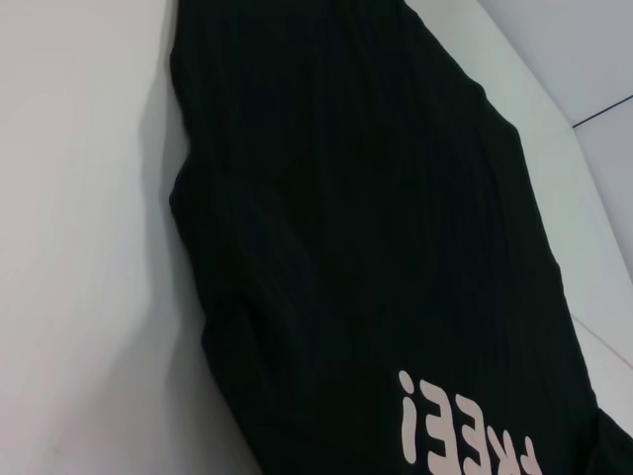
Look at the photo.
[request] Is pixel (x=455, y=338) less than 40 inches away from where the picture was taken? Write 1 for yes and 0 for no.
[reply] 1
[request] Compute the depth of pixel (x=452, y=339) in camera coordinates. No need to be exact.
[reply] 41 centimeters from the camera.
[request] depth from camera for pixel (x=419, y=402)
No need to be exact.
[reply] Its depth is about 34 centimeters.
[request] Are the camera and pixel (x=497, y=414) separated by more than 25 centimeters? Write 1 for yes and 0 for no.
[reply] 1
